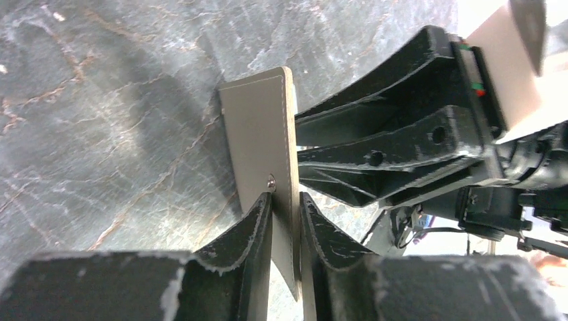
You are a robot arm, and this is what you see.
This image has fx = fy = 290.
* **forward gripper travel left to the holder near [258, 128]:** 2.8cm.
